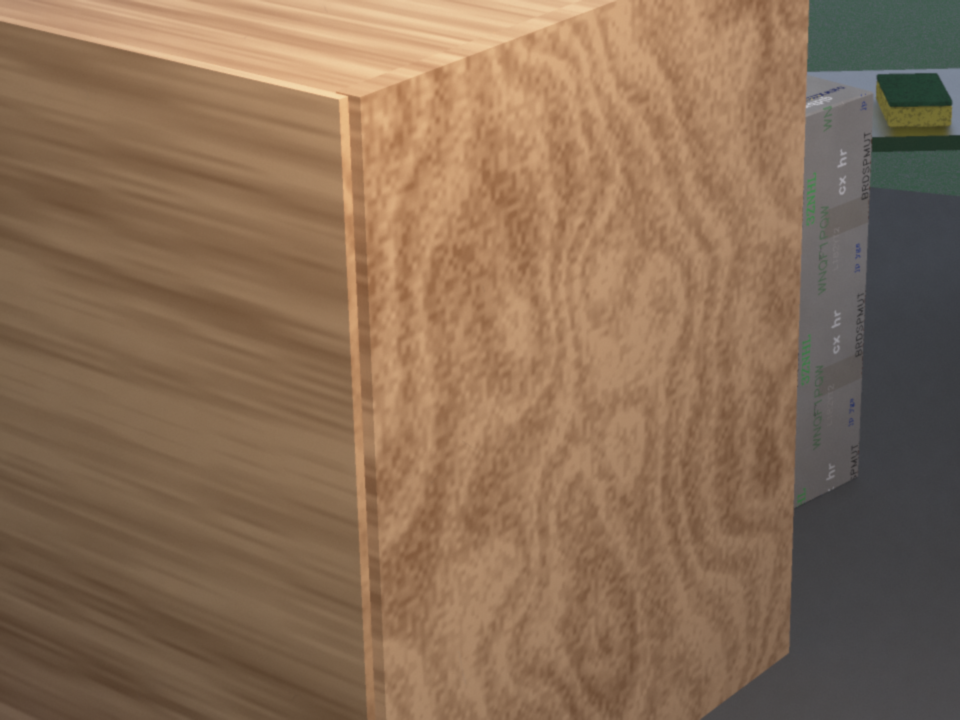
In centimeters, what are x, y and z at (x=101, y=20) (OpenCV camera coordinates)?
(-11.0, -9.9, 74.1)

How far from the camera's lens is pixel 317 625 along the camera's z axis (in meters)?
0.741

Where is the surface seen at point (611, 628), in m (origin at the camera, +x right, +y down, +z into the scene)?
(0.043, 0.087, 0.828)

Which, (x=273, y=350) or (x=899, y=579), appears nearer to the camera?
(x=273, y=350)

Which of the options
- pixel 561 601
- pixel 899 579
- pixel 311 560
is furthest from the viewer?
pixel 899 579

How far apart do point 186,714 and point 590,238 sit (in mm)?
196

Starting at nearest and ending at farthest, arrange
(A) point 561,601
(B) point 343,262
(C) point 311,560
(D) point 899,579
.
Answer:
(B) point 343,262 < (C) point 311,560 < (A) point 561,601 < (D) point 899,579

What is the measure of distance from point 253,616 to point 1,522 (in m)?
0.112

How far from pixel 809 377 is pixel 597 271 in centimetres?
26.5

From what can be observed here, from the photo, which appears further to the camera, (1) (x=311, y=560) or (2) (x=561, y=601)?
(2) (x=561, y=601)

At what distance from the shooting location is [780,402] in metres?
0.881

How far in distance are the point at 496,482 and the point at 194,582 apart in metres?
0.098

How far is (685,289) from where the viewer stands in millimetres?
814

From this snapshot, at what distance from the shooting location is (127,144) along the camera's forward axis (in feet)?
2.377

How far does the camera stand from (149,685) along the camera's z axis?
80.2 cm

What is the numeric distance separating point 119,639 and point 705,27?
10.47 inches

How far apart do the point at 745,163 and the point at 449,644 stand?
0.189 meters

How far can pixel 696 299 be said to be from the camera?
0.821 metres

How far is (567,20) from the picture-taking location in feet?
2.394

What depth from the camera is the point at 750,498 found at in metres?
0.880

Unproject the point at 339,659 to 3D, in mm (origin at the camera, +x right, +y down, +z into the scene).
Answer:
(-41, 87, 739)

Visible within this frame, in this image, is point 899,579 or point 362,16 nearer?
point 362,16

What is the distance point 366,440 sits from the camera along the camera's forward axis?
707 mm
